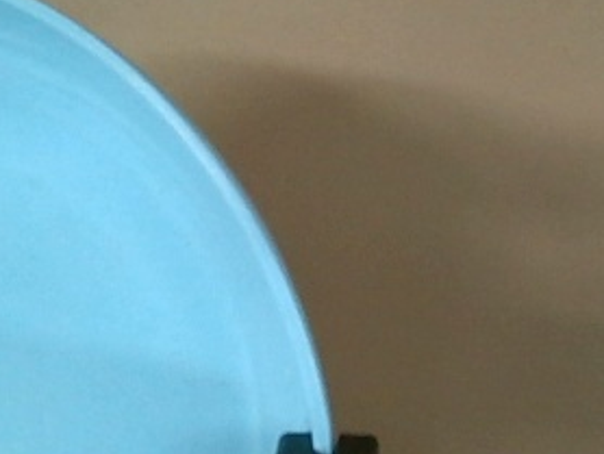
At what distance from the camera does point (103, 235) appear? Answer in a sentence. The depth is 17.4 centimeters.
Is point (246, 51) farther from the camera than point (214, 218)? yes
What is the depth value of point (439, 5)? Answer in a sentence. I'd say 30.4 centimeters.
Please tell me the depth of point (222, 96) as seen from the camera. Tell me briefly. Estimated at 32.6 centimeters.
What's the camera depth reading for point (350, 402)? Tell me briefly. 34.7 centimeters, roughly.
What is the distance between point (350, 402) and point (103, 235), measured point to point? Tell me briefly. approx 19.6 centimeters
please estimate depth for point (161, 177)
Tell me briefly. About 16.7 centimeters from the camera.
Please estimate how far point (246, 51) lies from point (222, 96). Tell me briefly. roughly 2.0 centimeters
